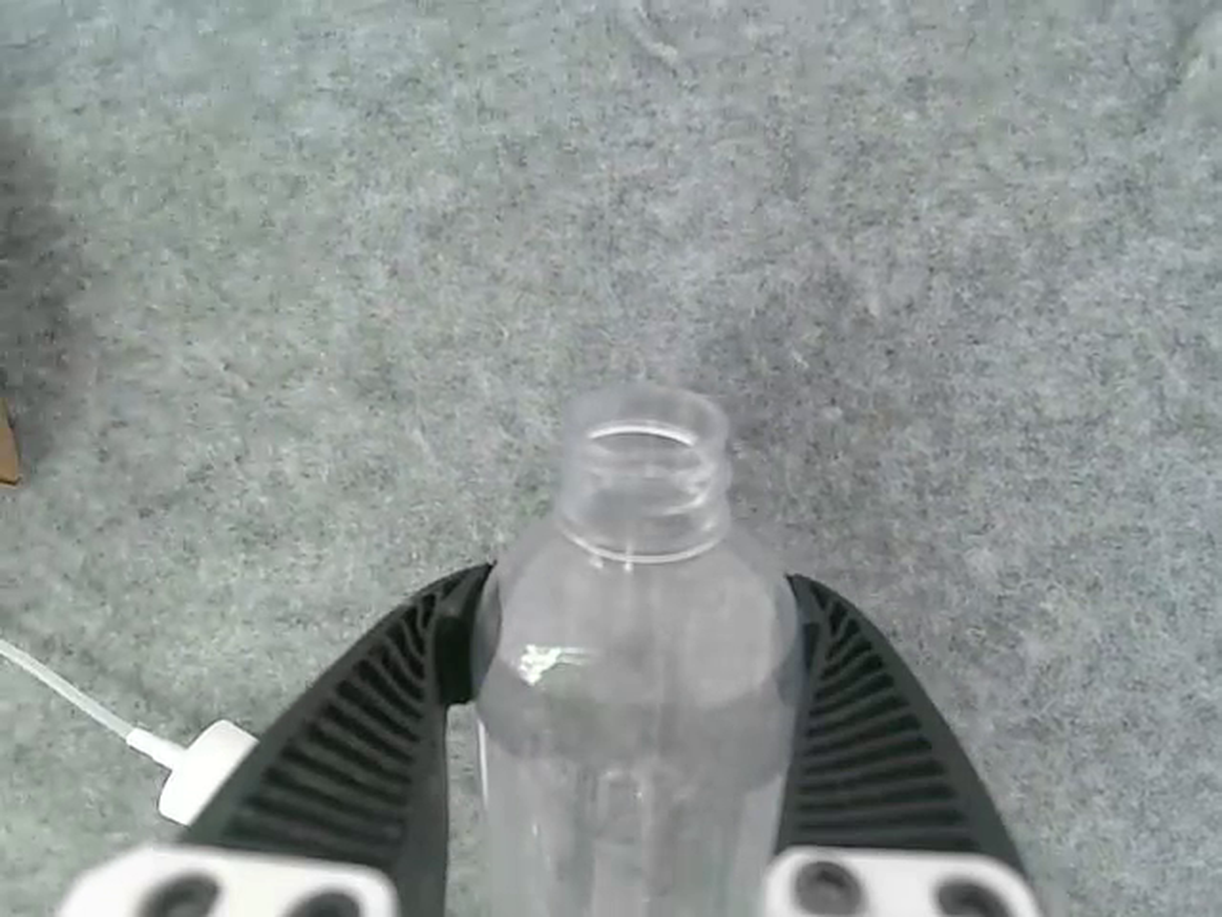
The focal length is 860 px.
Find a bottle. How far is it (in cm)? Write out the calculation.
Position in the image: (600, 707)
Opposite edges: (472, 650), (799, 650)
Apparent size = 799 - 472 = 327 px
Physical size: about 4.5 cm
Depth = focal length * physical size / apparent size = 860 * 4.5 / 327 = 11.8 cm
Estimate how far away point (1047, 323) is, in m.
0.238
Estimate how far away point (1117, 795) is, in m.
0.209
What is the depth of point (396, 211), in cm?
24.6
